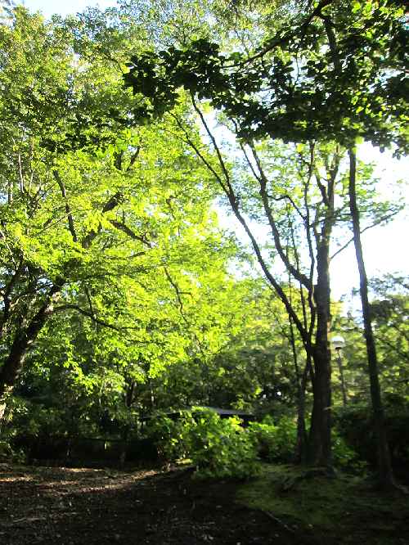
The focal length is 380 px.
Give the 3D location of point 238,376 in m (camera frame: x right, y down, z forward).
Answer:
(1.70, 5.22, 19.09)

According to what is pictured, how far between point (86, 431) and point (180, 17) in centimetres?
1545

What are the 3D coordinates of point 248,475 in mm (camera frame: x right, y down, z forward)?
(790, 3655, 6887)

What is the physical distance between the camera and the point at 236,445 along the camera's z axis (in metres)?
7.29

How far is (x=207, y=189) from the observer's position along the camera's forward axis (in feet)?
35.6

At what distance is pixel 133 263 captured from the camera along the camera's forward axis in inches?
358

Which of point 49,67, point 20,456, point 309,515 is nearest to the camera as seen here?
point 309,515

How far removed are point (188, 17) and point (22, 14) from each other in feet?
12.0

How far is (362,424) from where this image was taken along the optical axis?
7516 mm

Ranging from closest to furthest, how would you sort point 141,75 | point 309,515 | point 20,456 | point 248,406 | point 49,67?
point 141,75 < point 309,515 < point 49,67 < point 20,456 < point 248,406

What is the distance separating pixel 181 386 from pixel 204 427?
10.9 meters

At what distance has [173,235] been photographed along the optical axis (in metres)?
10.2

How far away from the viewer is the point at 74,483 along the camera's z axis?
9117 millimetres

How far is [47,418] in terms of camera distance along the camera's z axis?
14.6m

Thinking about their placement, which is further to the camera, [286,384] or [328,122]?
[286,384]

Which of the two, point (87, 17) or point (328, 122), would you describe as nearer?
point (328, 122)

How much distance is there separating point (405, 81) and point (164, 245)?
6645 millimetres

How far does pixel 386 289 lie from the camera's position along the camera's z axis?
35.1 feet

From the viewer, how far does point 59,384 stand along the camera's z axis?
17453 millimetres

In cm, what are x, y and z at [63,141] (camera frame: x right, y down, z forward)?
(-170, -157, 459)

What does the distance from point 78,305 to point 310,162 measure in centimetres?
733

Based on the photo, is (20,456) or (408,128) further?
(20,456)

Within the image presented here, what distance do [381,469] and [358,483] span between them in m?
0.79
